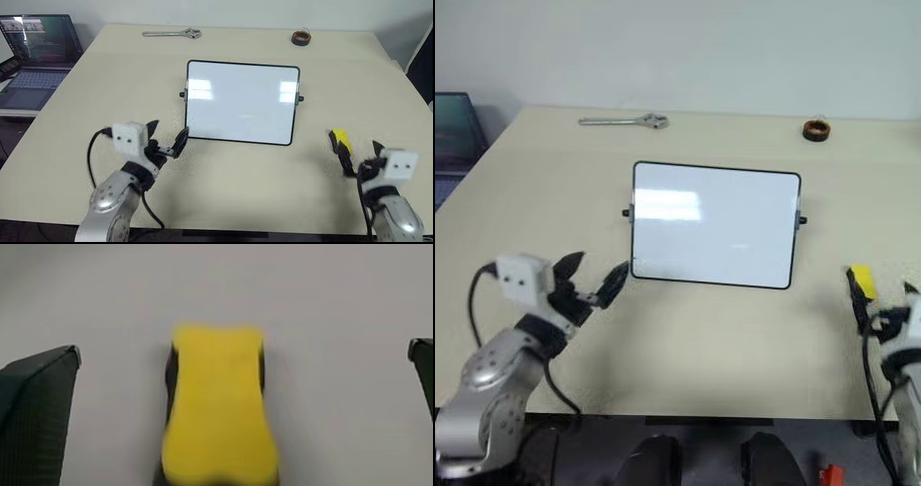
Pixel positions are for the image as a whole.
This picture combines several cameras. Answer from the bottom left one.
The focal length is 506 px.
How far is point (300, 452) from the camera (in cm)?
16.8
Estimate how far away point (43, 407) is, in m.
0.081
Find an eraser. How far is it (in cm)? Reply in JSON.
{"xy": [220, 414], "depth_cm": 16.5}
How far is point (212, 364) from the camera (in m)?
0.181
